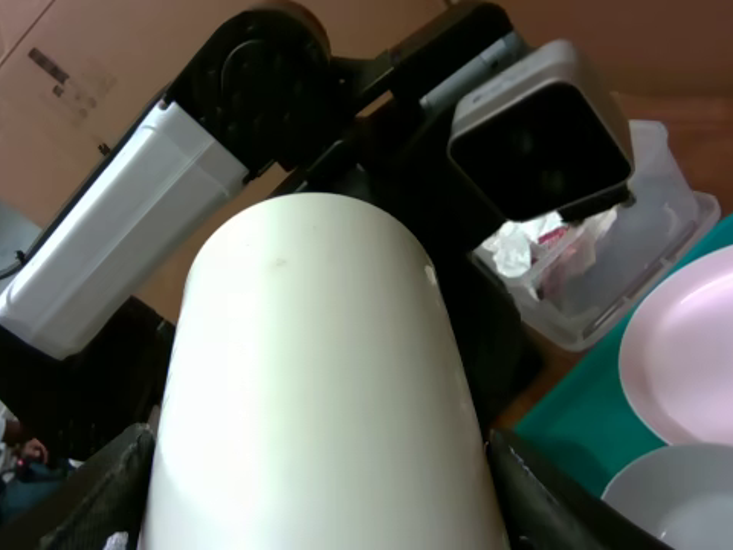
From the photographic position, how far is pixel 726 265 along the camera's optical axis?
0.416 meters

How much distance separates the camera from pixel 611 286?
0.474m

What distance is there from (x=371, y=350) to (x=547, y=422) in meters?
0.416

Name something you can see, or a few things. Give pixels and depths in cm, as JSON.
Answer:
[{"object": "cup", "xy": [312, 381], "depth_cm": 7.1}]

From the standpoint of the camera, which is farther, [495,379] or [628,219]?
[628,219]

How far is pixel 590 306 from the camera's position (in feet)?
1.552

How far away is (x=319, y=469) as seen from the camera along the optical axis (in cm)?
6.3

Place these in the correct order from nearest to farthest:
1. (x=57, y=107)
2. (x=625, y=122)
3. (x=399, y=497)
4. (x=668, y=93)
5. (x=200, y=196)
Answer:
(x=399, y=497)
(x=625, y=122)
(x=200, y=196)
(x=668, y=93)
(x=57, y=107)

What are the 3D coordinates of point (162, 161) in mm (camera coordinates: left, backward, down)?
(98, -229, -55)

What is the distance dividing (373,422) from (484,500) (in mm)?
24

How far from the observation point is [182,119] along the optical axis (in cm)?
21.9

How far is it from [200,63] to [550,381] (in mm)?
407

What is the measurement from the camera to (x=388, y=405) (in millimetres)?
72

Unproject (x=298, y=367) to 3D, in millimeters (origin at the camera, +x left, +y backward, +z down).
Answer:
(10, -72, 14)

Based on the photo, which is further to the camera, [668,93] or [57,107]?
[57,107]

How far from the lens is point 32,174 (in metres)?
0.815

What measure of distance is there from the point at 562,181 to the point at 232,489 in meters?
0.140

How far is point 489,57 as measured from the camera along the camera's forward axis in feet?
0.695
